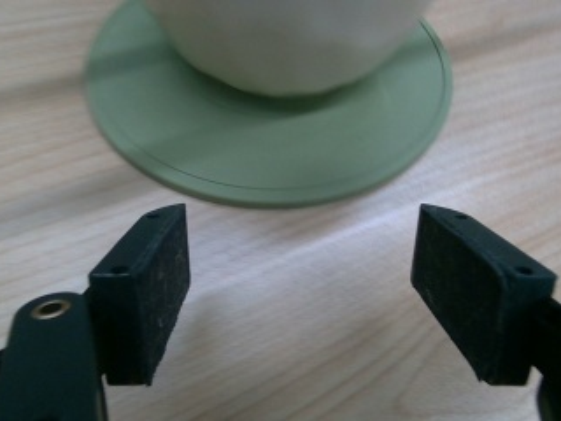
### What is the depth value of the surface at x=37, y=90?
Approximately 15.5 cm

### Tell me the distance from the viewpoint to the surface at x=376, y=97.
Approximately 15.8 cm

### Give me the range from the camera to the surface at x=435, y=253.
Approximately 8.8 cm

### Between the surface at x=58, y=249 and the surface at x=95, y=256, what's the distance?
Approximately 1.3 cm

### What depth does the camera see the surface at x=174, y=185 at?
Approximately 13.3 cm

